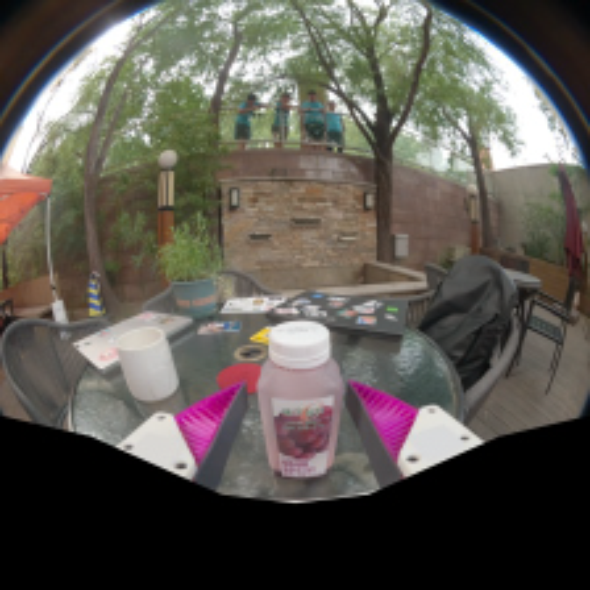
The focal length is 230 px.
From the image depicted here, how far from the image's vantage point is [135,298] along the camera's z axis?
9.551 ft

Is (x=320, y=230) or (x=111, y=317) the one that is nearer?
(x=111, y=317)

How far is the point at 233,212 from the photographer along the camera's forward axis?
3114mm

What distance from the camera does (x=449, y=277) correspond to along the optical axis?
0.614 meters

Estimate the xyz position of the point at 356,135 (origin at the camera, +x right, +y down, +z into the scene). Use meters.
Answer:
(1.118, -2.925, 3.404)

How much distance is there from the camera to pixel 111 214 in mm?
2401

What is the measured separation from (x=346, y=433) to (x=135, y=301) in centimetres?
369.5

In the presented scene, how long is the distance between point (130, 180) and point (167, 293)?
2.575m

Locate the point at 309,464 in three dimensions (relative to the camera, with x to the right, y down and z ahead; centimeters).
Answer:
(1.1, 14.4, 15.4)

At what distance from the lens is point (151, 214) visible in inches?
102.57

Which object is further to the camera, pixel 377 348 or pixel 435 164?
pixel 435 164

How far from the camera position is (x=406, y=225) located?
3.884 metres

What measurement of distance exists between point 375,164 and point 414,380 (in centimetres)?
422.9

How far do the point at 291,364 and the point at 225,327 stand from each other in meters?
0.470

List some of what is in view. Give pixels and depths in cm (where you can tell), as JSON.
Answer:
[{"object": "white cup", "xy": [148, 362], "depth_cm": 26.3}, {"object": "small clear plastic bottle", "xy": [301, 401]}, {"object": "black mesh chair", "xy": [504, 362]}, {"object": "round glass worktop", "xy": [80, 396]}, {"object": "stone wall", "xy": [296, 217], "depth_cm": 336.1}]

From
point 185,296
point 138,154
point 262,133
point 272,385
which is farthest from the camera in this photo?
point 262,133

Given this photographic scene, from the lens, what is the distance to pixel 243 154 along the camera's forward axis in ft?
10.139

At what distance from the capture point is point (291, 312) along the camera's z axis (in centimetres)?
61.9
